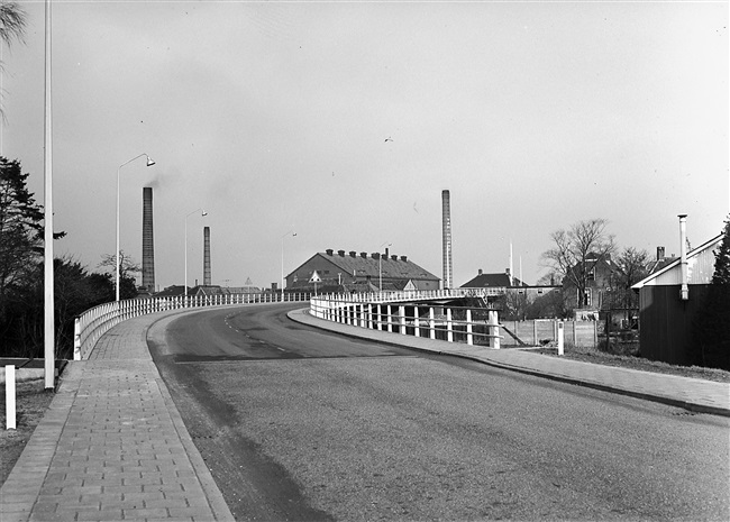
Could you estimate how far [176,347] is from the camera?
21656mm

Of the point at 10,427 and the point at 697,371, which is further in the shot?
the point at 697,371

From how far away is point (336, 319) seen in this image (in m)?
38.1

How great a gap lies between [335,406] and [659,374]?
7.20m

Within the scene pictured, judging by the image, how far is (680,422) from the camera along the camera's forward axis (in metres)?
9.34

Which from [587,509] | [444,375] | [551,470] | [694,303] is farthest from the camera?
[694,303]

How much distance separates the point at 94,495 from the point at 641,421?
22.3 feet

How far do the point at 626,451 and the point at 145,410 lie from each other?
657 centimetres

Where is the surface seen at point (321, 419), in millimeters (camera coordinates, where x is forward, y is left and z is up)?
(9719, 590, -2159)

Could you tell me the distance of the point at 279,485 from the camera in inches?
261

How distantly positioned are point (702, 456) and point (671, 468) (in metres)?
0.78

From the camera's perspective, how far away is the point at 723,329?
1128 inches

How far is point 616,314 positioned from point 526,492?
6777 cm

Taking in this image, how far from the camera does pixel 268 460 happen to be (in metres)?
7.56

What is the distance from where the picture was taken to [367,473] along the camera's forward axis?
6953mm

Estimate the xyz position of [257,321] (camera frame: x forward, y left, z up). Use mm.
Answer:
(38031, 5723, -3236)

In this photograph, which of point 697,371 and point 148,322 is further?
point 148,322

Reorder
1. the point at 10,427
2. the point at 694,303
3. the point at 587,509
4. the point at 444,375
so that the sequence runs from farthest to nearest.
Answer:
the point at 694,303 → the point at 444,375 → the point at 10,427 → the point at 587,509

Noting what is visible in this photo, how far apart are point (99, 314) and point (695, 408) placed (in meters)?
19.8

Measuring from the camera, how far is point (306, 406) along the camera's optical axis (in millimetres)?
10734

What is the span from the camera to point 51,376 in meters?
12.3

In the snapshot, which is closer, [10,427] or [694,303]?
[10,427]

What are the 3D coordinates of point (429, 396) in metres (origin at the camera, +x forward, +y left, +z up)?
(11.58, -1.05, -2.21)
